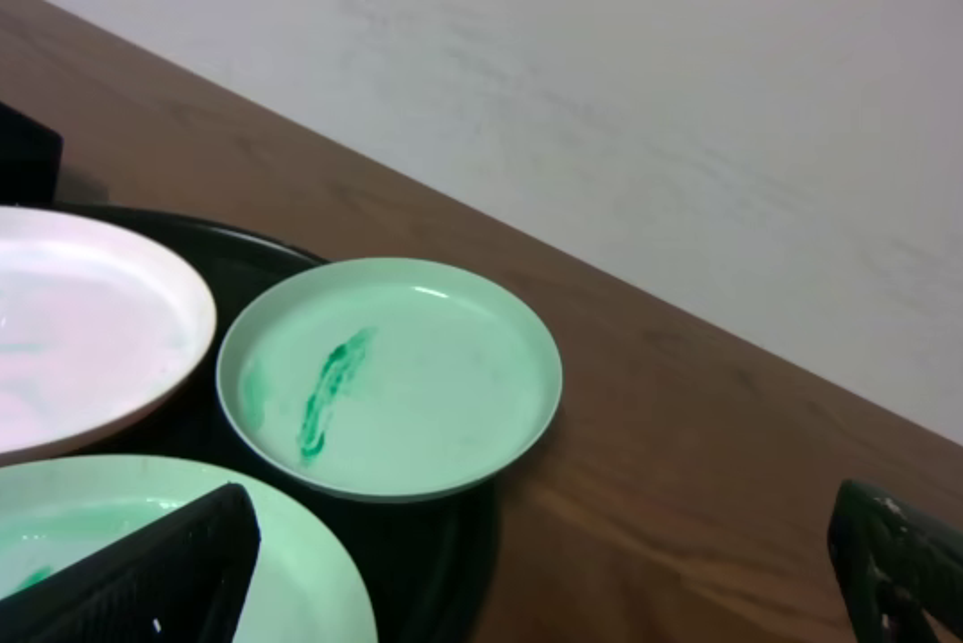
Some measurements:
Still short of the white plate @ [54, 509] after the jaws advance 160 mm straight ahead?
No.
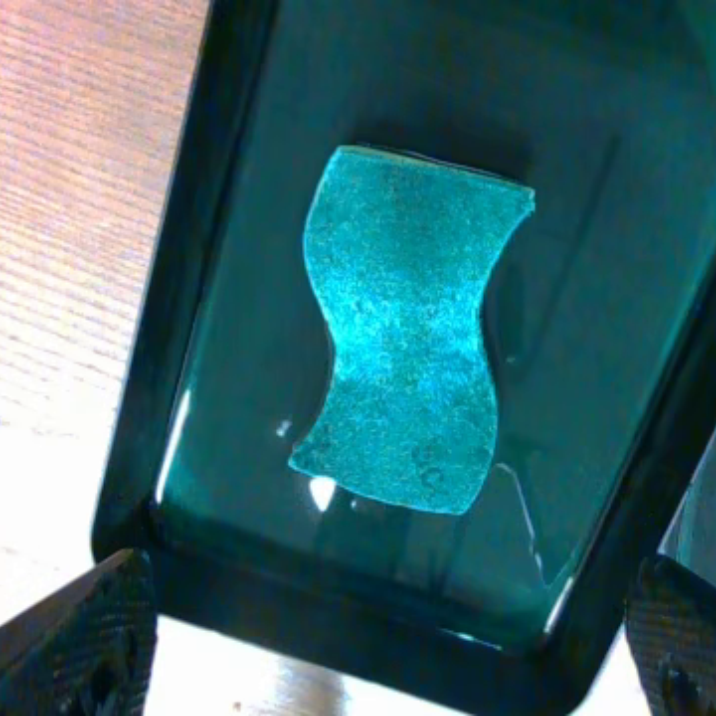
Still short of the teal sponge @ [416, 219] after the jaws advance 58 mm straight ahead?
Yes.
